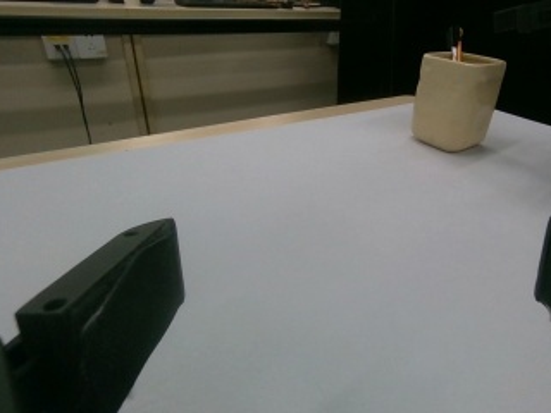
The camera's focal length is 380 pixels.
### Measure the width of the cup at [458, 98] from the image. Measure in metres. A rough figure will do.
0.10 m

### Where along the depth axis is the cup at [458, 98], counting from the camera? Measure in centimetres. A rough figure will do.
44 cm

